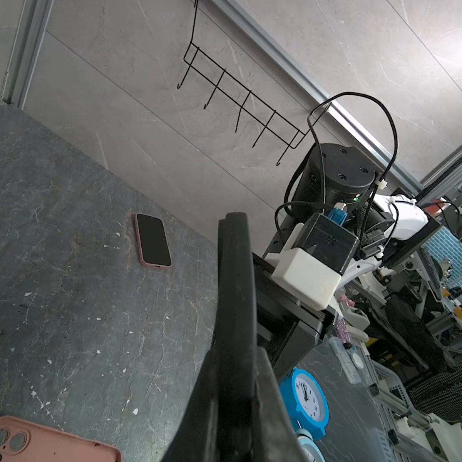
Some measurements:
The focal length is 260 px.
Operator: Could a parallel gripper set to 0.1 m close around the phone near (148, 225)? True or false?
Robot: True.
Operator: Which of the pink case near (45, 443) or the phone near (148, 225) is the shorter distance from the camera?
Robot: The pink case.
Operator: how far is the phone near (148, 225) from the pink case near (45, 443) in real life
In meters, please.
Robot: 0.417 m.
